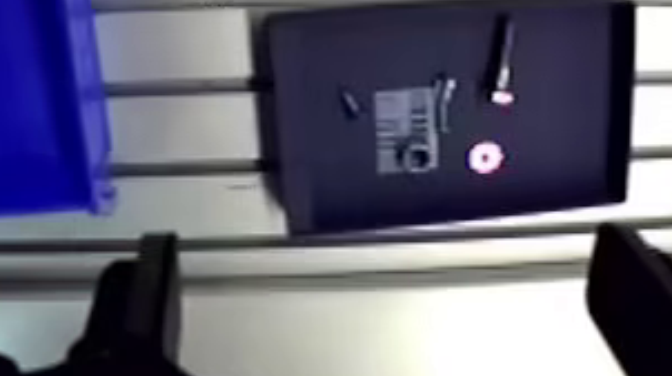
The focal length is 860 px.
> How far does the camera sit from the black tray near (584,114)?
50.7 cm.
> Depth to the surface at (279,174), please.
50.7 cm.
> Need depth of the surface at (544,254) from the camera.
55.0 cm.
